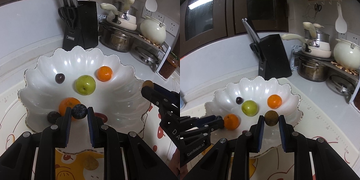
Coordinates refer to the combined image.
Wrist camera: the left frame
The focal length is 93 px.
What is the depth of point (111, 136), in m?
0.065
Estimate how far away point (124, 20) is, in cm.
33.2
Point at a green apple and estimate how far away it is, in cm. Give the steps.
Pixel: (85, 85)
Edges: (84, 75), (87, 95)
Size in the image = √((87 - 84)² + (95 - 75)²) = 20 px
Real size ≈ 4.7 cm
Distance = focal length · real size / size in the image = 93 · 4.7 / 20 = 21.9 cm
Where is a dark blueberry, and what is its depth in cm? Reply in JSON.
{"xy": [79, 111], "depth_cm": 11.6}
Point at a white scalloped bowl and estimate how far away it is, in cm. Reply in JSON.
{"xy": [118, 77], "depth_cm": 26.2}
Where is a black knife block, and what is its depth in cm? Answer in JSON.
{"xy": [80, 25], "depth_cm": 27.9}
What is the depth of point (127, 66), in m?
0.242
